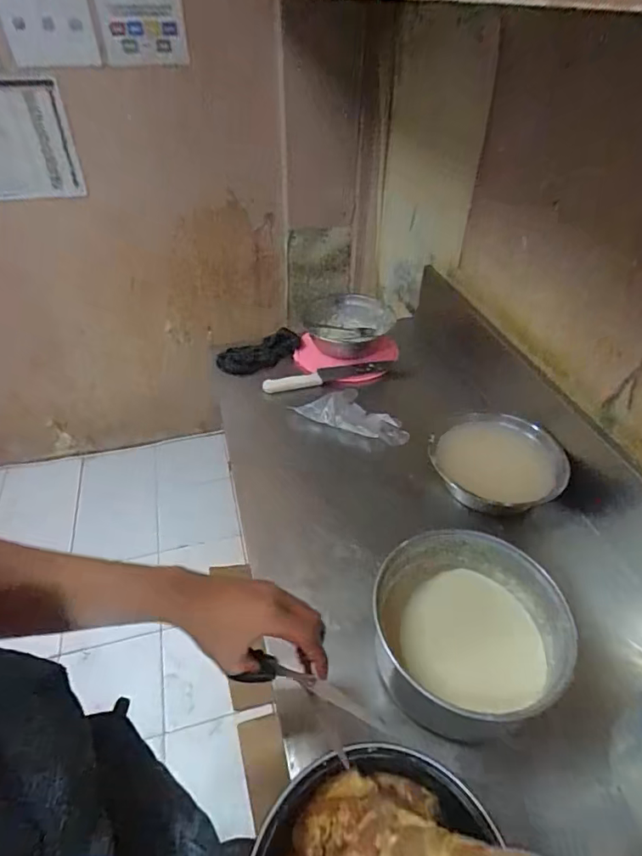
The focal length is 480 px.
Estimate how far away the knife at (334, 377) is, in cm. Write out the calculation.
Opposite edges: (262, 388), (393, 364)
Physical size parallel to the image plane ~ 31.5 cm
Size in pixels = sqrt((393 - 262)**2 + (388 - 364)**2) = 133 px
Distance from the camera = focal length * physical size / size in pixels = 480 * 31.5 / 133 = 113.7 cm
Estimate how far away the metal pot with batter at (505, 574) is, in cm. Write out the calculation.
Opposite edges: (475, 531), (475, 744)
Physical size parallel to the image plane ~ 27.6 cm
Size in pixels = 744 - 531 = 213 px
Distance from the camera = focal length * physical size / size in pixels = 480 * 27.6 / 213 = 62.2 cm
